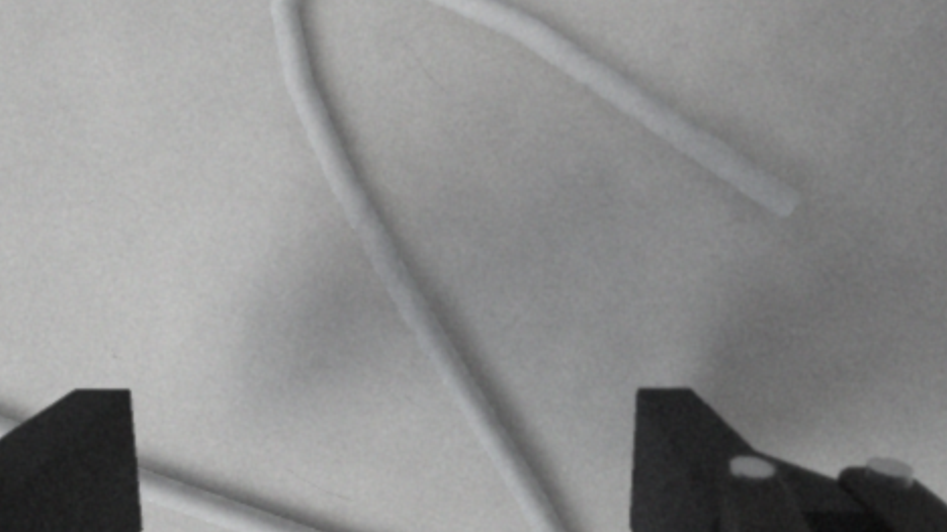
[request] Tell me how far the end effector's fingertips are from the point at (585, 7).
[reply] 0.079 meters.
[request] How much distance separates the camera from the point at (486, 118)?
[reply] Maybe 0.129 meters.
[request] fingertips—the point at (144, 176) distance?
[reply] roughly 0.071 meters
[request] which way to nudge the arm for the point at (486, 118), left or right
[reply] Right.
